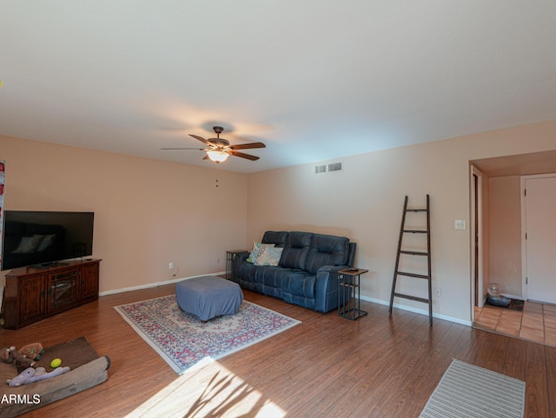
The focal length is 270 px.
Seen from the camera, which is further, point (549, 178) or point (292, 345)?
point (549, 178)

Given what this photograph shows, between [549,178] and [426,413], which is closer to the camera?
[426,413]

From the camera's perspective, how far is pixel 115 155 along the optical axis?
470 cm

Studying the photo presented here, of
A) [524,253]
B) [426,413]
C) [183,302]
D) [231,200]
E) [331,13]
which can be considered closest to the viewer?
[331,13]

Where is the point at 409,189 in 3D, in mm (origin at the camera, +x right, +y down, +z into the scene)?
(1980, -291, 3936)

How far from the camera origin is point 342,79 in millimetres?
2129

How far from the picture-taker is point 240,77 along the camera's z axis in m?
2.13

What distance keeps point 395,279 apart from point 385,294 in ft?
1.54

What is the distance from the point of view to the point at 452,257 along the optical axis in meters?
3.52

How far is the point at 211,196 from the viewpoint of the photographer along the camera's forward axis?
603 centimetres

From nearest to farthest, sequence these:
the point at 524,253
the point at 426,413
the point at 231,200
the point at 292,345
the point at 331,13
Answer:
the point at 331,13
the point at 426,413
the point at 292,345
the point at 524,253
the point at 231,200

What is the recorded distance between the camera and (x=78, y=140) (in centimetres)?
394

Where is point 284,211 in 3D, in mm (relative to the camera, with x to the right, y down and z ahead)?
(153, 66, 5764)

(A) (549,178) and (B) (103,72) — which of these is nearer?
(B) (103,72)

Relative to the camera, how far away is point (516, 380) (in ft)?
7.31

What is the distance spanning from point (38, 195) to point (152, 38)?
3.67m

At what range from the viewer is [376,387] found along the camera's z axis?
2.15m

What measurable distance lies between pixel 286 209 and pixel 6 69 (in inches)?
174

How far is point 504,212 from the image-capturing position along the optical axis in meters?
4.57

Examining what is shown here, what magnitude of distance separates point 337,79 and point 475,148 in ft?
7.90

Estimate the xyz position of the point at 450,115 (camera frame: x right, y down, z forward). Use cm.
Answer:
(185, -100, 279)

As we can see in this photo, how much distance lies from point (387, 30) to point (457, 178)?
2.69 meters

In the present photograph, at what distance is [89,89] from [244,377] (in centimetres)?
285
